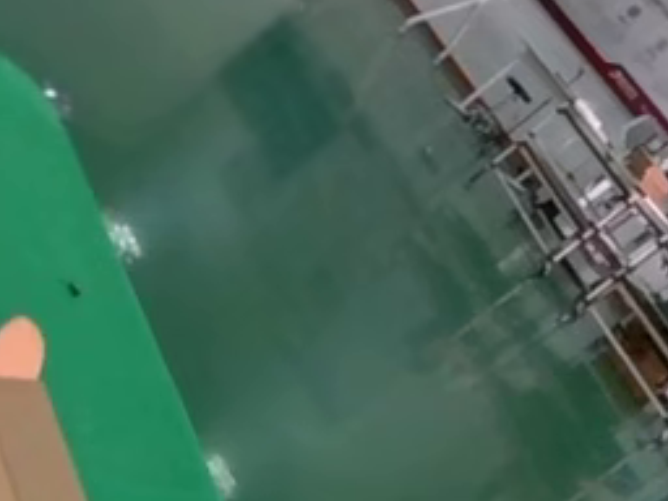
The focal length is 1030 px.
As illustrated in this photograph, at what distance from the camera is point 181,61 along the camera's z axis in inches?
145.13

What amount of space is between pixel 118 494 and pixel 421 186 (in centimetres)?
409.1

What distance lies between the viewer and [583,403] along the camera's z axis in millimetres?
4302

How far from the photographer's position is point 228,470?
228.7cm

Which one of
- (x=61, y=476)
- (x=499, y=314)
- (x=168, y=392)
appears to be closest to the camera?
(x=61, y=476)

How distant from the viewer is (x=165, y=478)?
2.308 ft

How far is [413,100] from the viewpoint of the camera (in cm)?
565.3

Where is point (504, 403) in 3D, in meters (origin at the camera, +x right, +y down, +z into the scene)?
(0.614, 0.545, 3.680)

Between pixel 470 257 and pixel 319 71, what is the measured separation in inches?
43.55

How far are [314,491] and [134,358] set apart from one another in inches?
69.29

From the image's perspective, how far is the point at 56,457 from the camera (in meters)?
0.64

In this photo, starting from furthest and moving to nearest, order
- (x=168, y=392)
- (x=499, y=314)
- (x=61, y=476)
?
(x=499, y=314), (x=168, y=392), (x=61, y=476)

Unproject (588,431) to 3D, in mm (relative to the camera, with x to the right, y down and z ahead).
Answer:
(1031, 738, 4125)

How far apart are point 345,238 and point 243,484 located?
1.47 metres

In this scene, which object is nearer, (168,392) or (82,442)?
(82,442)

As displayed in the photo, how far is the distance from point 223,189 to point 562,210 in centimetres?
282.3

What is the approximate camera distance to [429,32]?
6.60 m

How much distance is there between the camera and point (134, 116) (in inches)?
123.47

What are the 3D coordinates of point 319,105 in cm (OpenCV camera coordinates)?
(-5.5, -62.0, 441.0)

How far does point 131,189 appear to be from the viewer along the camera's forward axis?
2.83m

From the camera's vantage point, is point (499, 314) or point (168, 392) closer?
point (168, 392)

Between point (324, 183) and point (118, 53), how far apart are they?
2.962 ft
